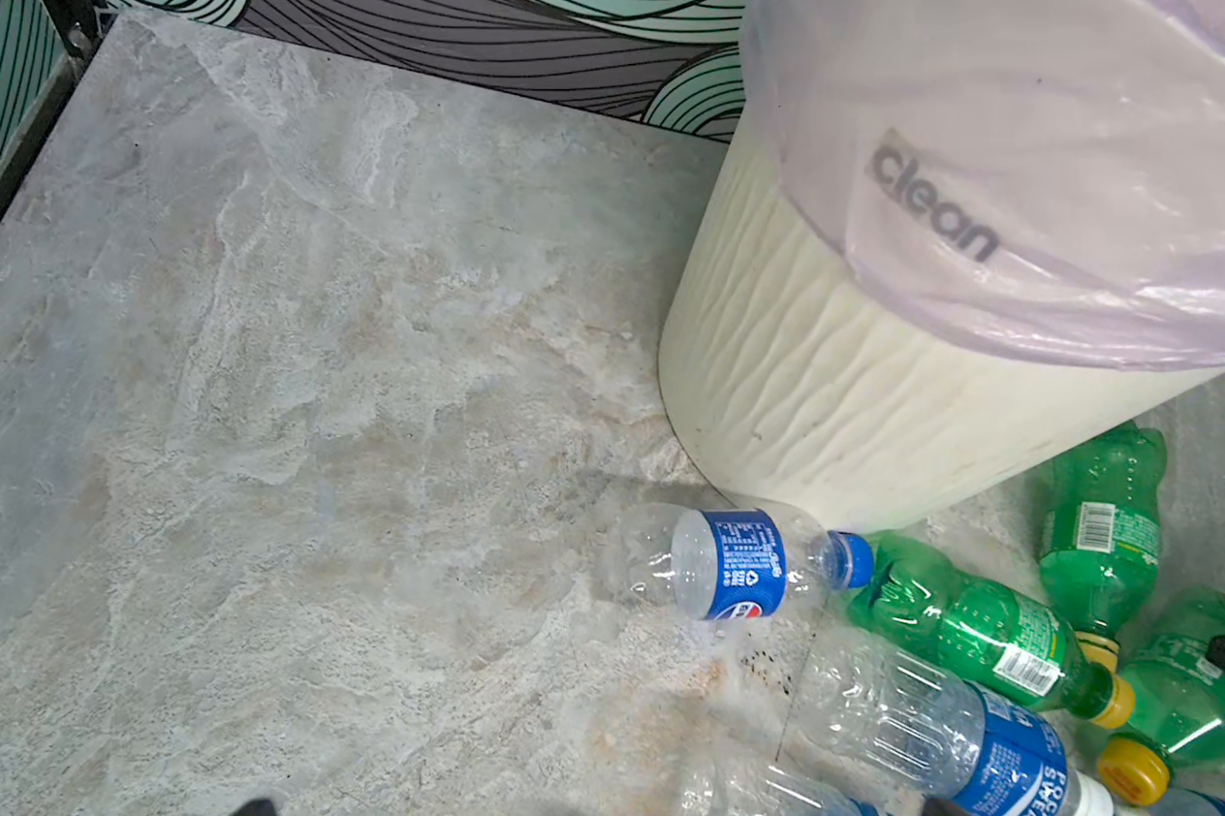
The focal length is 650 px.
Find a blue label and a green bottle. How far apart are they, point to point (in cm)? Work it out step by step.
Blue label: at (751, 552), depth ≈ 34.3 cm
Green bottle: at (945, 613), depth ≈ 36.1 cm
Gap across the image ≈ 11.7 cm
Depth gap = 36.1 − 34.3 = 1.8 cm
Distance = √(gap across the image² + depth gap²) = √(11.7² + 1.8²) = 11.8 cm
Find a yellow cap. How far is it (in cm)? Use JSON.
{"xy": [1132, 767], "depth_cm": 35.7}
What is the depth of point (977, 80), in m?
0.184
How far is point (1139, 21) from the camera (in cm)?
15.4
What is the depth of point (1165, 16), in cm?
15.2
